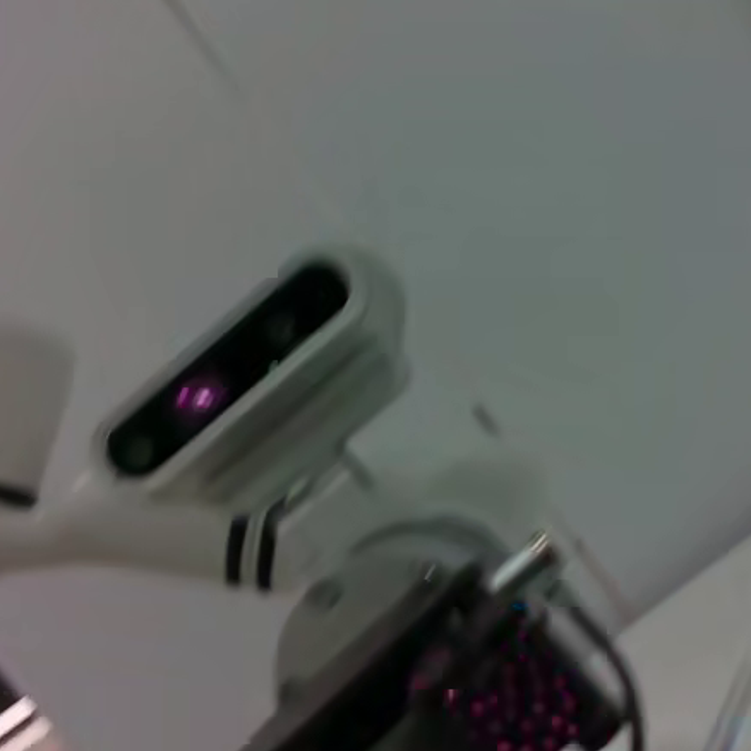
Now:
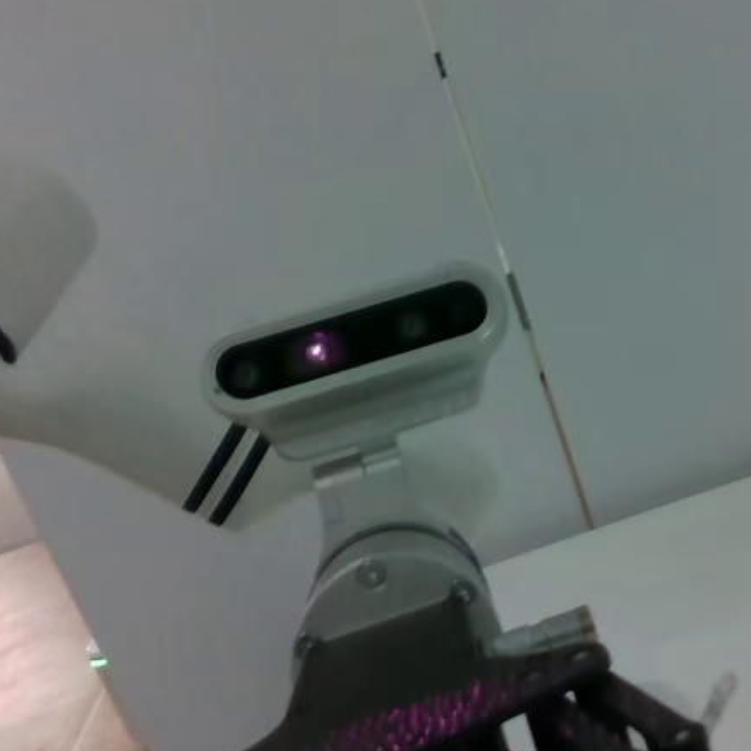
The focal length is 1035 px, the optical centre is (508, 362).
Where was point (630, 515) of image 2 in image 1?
[665, 605]
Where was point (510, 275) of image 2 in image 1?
[475, 407]
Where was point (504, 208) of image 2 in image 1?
[451, 348]
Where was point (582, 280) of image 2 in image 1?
[542, 392]
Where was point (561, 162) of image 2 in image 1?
[488, 291]
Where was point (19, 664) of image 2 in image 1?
out of view
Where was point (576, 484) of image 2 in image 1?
[603, 589]
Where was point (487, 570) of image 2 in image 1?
hidden
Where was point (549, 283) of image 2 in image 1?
[513, 404]
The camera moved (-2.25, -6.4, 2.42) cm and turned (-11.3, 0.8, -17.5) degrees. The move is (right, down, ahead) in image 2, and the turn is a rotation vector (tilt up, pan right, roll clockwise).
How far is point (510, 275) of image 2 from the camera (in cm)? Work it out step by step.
Match in image 1: (475, 407)
Lens distortion: small
Without the rotation = (475, 407) rotated by (11.3, -0.8, 17.5) degrees = (479, 190)
Shift in y = 190 − 275 = -85 px
Pixels from centre = 190 − 362 = -172 px
Depth = (focal length × move down − pixels from centre × move ahead) / shift = (1035 × (-6.4) − (-172) × 2.42) / (-85) = (-6624 − (-416.24)) / (-85) = -6207.76 / (-85) = 73.0 cm
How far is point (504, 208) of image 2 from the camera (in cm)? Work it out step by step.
Match in image 1: (451, 348)
Lens distortion: small
Without the rotation = (451, 348) rotated by (11.3, -0.8, 17.5) degrees = (474, 124)
Shift in y = 124 − 208 = -84 px
Pixels from centre = 124 − 362 = -238 px
Depth = (focal length × move down − pixels from centre × move ahead) / shift = (1035 × (-6.4) − (-238) × 2.42) / (-84) = (-6624 − (-575.96)) / (-84) = -6048.04 / (-84) = 72.0 cm
